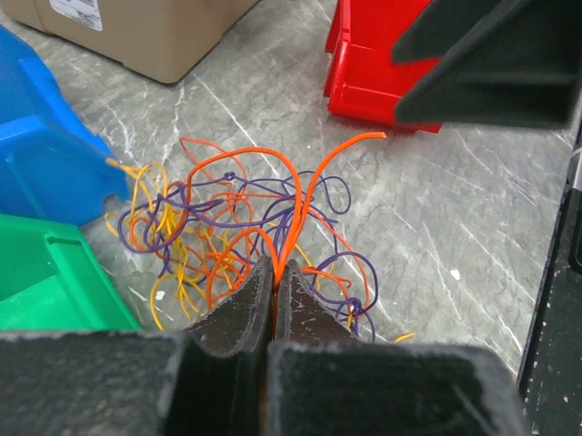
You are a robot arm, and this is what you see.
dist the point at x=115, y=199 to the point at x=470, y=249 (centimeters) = 31.2
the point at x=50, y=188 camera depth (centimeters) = 24.2
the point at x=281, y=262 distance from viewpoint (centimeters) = 13.6
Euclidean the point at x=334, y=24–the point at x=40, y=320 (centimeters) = 42.0
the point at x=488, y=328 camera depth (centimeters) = 31.5
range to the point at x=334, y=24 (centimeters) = 46.4
